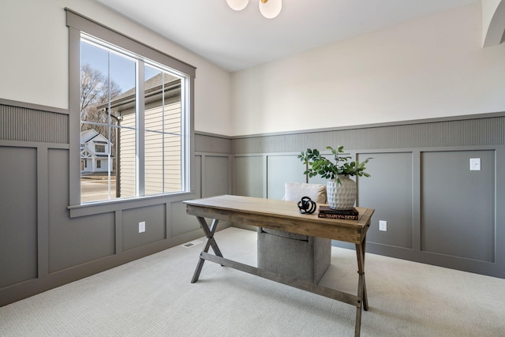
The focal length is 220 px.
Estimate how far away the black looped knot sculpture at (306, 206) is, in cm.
164.4
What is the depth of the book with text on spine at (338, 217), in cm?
144.1
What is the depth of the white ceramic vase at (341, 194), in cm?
151.4
